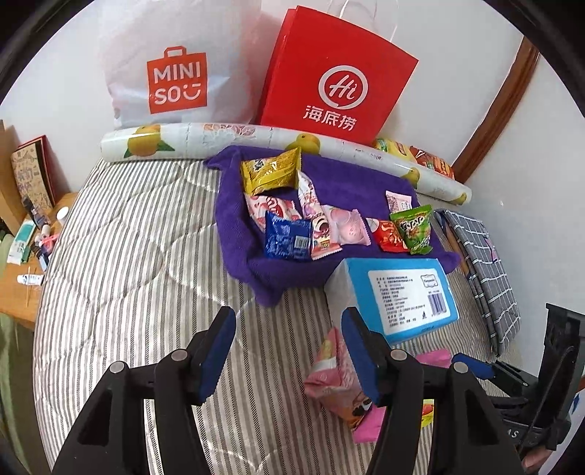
Which of the two, the spot at pixel (158,193) or the spot at pixel (223,231), is further from the camera?
[a] the spot at pixel (223,231)
[b] the spot at pixel (158,193)
b
Give me the range from the camera to the spot at pixel (163,191).
[a] 266 mm
[b] 1256 mm
[c] 577 mm
a
Is the spot at pixel (376,254) more remote from the camera than the spot at pixel (414,345)?
[a] No
[b] Yes
b
distance camera the spot at pixel (260,281)
[a] 393 mm
[b] 200 mm
b
Tell me the distance from the camera to the spot at pixel (110,253).
[a] 386 mm
[b] 101 mm
[c] 51 mm
[d] 197 mm
d
From the spot at pixel (163,191), how far is the spot at pixel (414,345)?
[a] 570 mm
[b] 391 mm
[c] 268 mm
b
How distant is the spot at pixel (158,193) from the spot at pixel (376,254)?
[a] 199 mm
[b] 484 mm
[c] 311 mm
c
